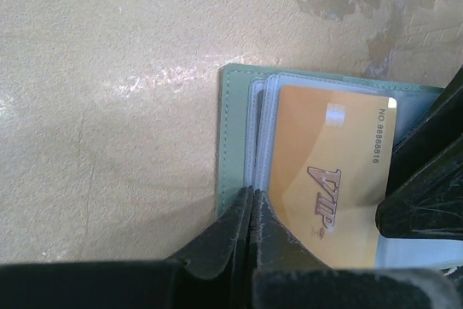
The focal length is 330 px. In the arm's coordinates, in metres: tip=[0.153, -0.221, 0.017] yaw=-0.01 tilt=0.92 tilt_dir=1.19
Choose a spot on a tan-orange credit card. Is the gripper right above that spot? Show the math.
Tan-orange credit card: pixel (332, 144)
Where the gripper would land: (247, 195)
Gap right in the picture ≈ 0.030 m
Gap up in the picture ≈ 0.023 m
Picture right, in the arm's axes = (cos(yaw), sin(yaw)) = (cos(-0.01), sin(-0.01)) = (1.000, -0.010)
Picture up, in the arm's axes = (-sin(yaw), cos(yaw)) = (0.010, 1.000)
Move = gap right × picture right + gap up × picture up = 0.030 × (1.000, -0.010) + 0.023 × (0.010, 1.000) = (0.030, 0.023) m
Target = tip + move = (0.153, -0.221) + (0.030, 0.023) = (0.183, -0.198) m
Length of the move = √(0.030² + 0.023²) = 0.038 m
Lined up (within 0.02 m)? 0.038 ≥ 0.02, so no
